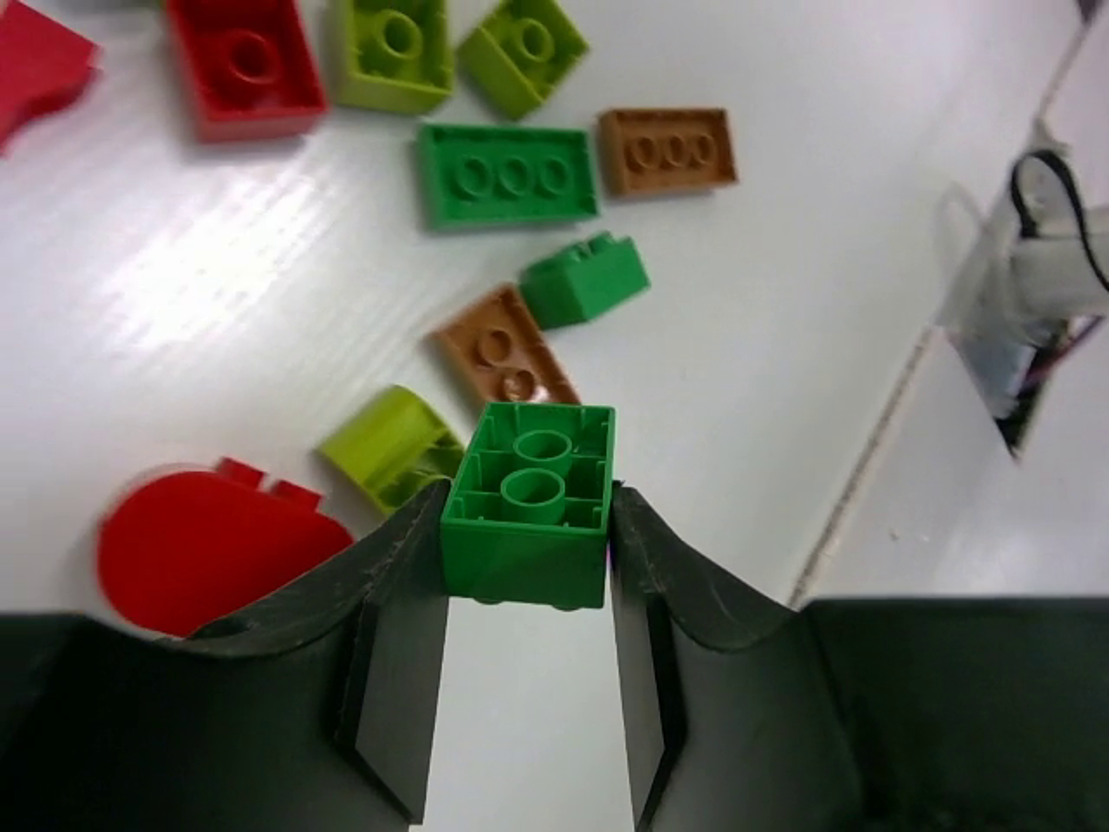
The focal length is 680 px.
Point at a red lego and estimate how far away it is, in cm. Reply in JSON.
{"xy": [252, 78], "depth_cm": 17.6}
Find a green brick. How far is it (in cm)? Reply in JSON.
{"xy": [525, 515], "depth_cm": 13.1}
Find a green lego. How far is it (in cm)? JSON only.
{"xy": [586, 278], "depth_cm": 22.3}
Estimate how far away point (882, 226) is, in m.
0.37
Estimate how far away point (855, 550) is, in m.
0.35
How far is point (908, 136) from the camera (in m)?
0.38
